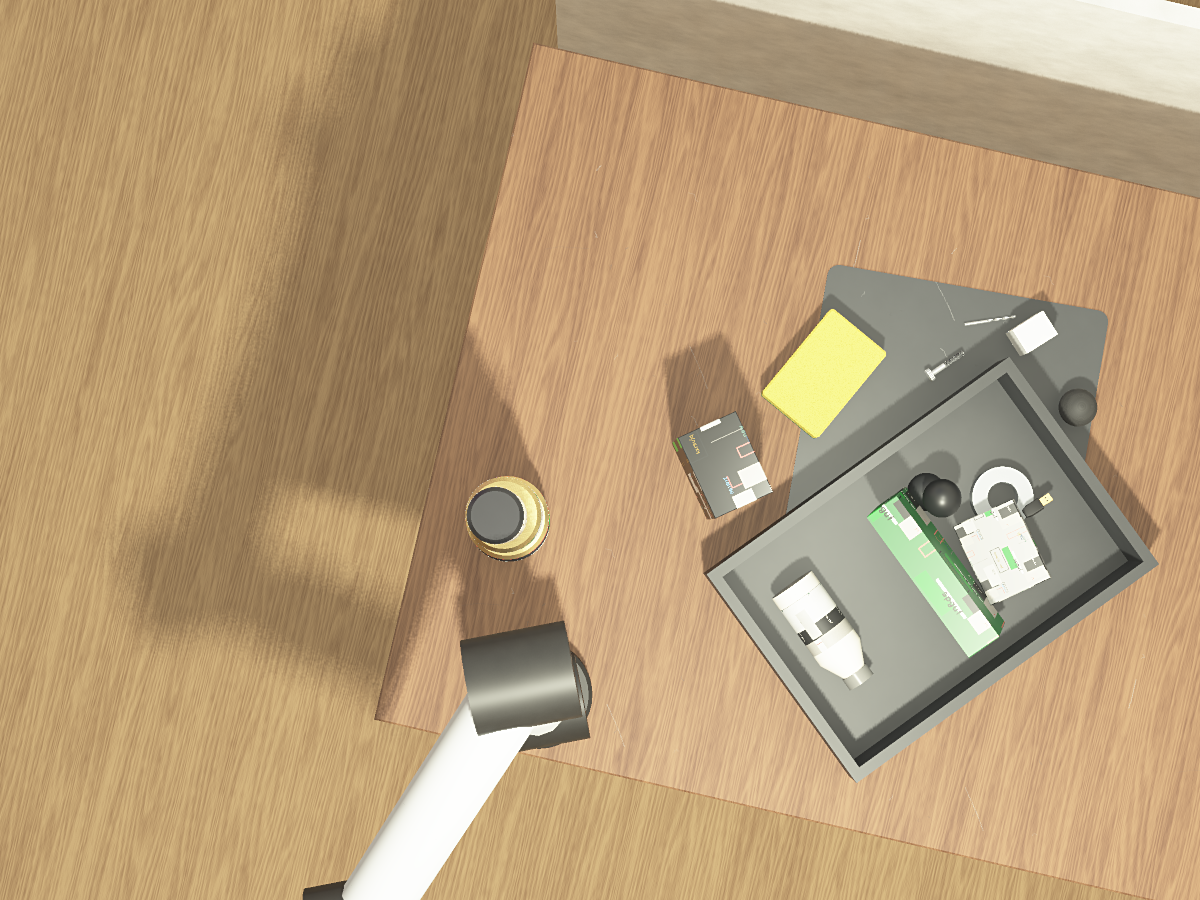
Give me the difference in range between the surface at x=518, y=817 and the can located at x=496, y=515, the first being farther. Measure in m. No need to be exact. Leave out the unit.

1.1

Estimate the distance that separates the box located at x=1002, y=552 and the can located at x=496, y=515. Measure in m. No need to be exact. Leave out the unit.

0.6

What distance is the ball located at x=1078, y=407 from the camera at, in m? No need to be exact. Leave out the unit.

2.5

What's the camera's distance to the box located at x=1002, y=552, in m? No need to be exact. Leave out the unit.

2.5

